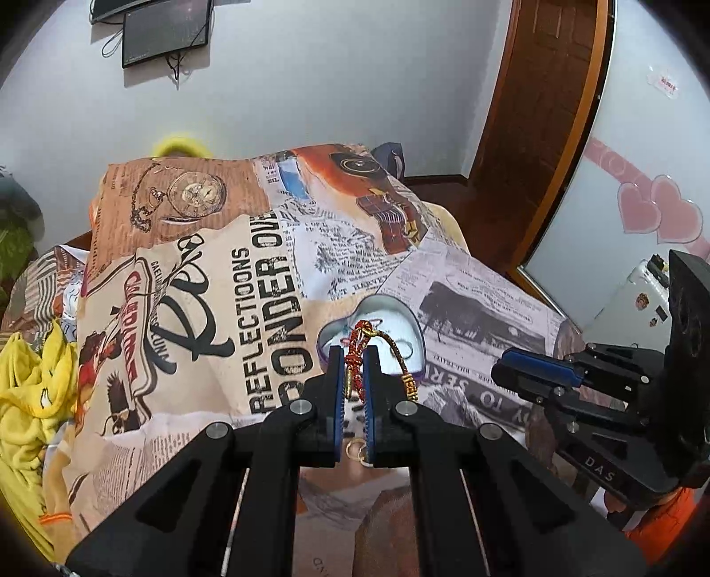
The surface at x=407, y=133 is more remote from the camera than the surface at x=211, y=351 by 1.336 m.
Depth comparison of the surface at x=460, y=282 and the surface at x=351, y=122: the farther is the surface at x=351, y=122.
Relative to the camera, the surface at x=504, y=340 sits at a depth of 0.279 m.
The distance from the camera to the surface at x=352, y=220 is 0.450 m.
The z-distance from the camera to the surface at x=376, y=388 is 0.091 m.
